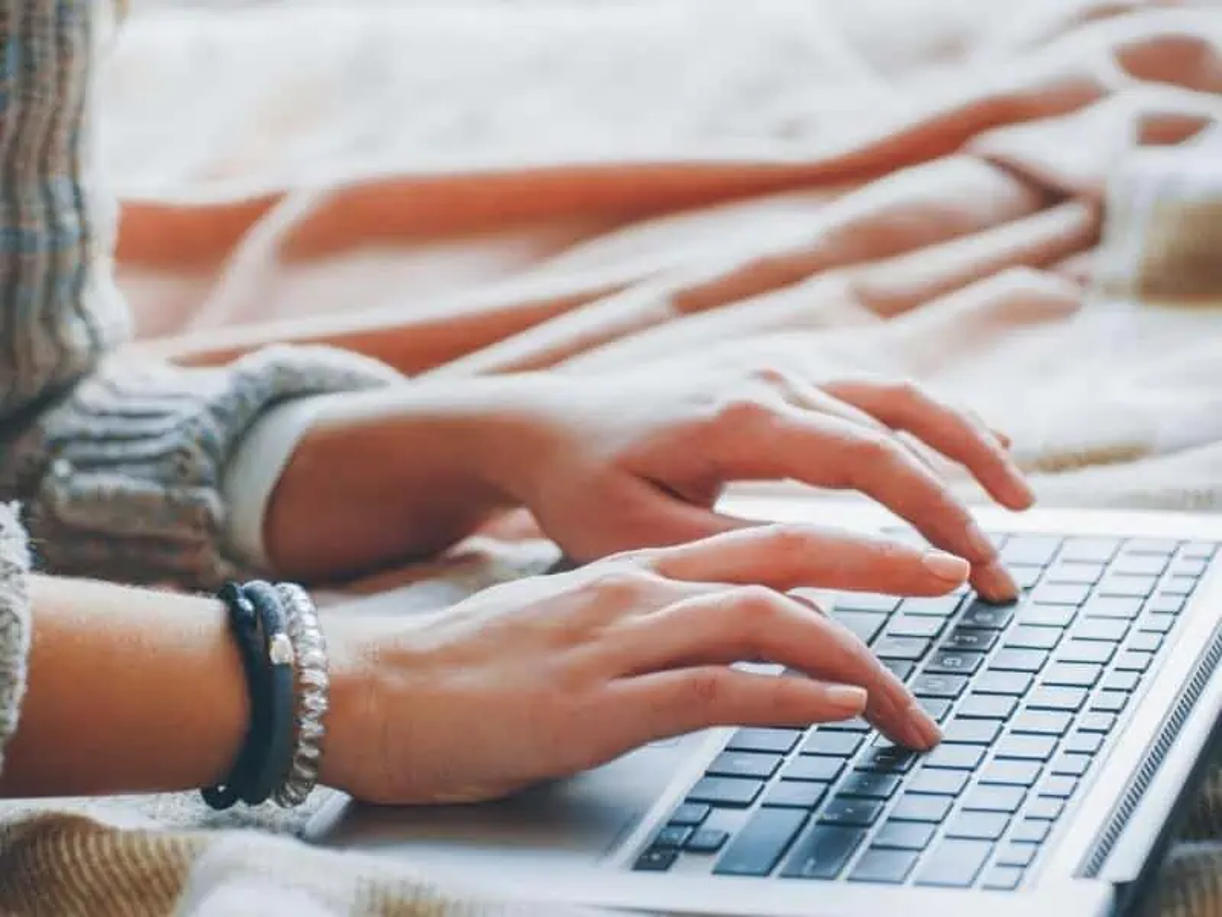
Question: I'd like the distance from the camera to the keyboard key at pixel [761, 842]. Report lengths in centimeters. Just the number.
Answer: 88.0

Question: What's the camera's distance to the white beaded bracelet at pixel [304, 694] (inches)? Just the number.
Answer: 37.4

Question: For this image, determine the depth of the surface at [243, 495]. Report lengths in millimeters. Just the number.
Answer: 1173

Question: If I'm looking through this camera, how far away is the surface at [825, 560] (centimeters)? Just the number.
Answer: 96.2

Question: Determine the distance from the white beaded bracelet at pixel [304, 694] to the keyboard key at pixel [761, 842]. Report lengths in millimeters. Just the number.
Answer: 146

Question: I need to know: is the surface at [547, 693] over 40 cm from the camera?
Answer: yes

